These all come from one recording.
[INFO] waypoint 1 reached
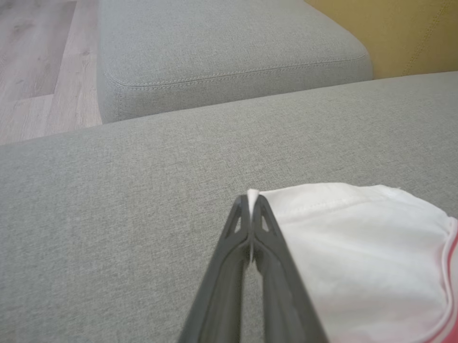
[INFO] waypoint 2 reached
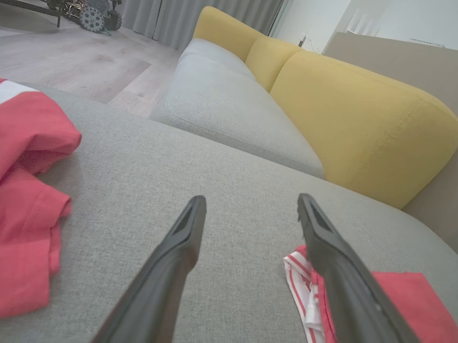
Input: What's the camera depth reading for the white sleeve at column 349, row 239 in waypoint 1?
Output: 5.4 in
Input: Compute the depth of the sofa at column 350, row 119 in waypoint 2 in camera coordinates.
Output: 31.0 in
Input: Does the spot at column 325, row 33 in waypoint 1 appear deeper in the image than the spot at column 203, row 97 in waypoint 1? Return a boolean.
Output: true
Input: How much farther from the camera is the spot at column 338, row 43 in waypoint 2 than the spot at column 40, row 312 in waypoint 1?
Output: 57.5 in
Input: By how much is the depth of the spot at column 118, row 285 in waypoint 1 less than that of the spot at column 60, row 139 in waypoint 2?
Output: 2.6 in
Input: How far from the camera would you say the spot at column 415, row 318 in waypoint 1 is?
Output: 4.5 in
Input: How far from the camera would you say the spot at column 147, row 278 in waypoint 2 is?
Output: 2.6 in
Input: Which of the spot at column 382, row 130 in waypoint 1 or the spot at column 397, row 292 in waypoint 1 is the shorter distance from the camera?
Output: the spot at column 397, row 292 in waypoint 1
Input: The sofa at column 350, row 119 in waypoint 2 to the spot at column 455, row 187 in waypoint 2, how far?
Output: 16.0 in
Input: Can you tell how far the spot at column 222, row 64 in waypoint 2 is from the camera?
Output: 55.1 in
